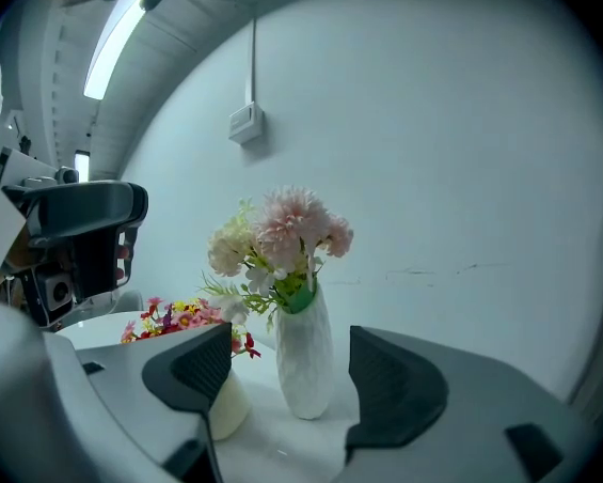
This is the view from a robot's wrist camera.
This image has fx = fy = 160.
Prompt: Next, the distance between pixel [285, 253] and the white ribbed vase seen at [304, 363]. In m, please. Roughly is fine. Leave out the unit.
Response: 0.13

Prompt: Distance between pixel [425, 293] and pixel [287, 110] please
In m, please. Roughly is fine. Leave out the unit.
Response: 0.50

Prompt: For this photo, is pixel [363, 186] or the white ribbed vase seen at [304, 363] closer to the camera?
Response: white ribbed vase seen at [304, 363]

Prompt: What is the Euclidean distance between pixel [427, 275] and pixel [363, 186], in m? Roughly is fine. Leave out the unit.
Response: 0.19

